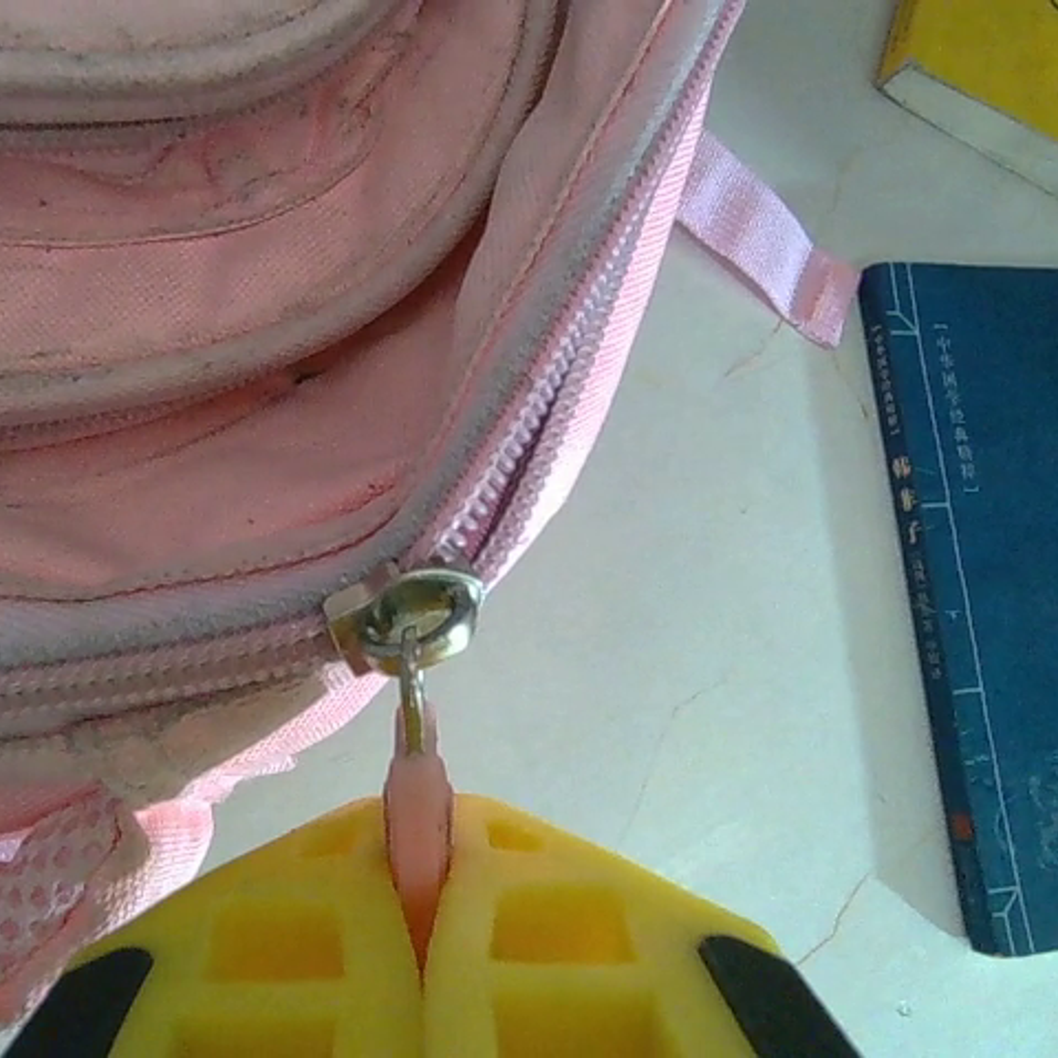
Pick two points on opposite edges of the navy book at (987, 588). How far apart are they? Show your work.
Real size ≈ 18.6 cm
Opposite edges: (987, 267), (987, 951)
Apparent size = 951 - 267 = 684 px
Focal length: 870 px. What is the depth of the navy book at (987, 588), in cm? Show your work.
Depth = focal length × real size / apparent size = 870 × 18.6 / 684 = 23.7 cm
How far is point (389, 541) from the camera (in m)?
0.10
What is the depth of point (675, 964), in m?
0.06
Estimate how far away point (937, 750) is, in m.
0.23
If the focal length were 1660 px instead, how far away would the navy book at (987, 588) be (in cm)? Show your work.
Depth = focal length × real size / apparent size = 1660 × 18.6 / 684 = 45.1 cm
